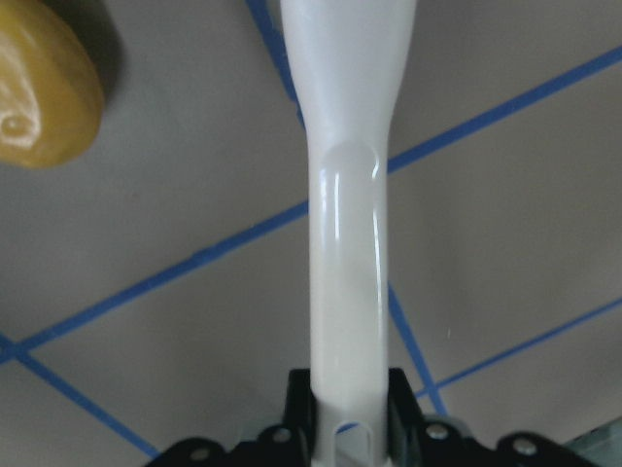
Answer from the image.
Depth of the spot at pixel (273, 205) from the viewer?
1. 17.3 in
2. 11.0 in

2. 11.0 in

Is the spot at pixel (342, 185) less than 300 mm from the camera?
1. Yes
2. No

1. Yes

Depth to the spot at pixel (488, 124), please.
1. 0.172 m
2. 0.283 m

2. 0.283 m

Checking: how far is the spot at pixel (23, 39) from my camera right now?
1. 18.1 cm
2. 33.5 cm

1. 18.1 cm

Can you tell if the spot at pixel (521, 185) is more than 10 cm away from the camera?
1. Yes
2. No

1. Yes

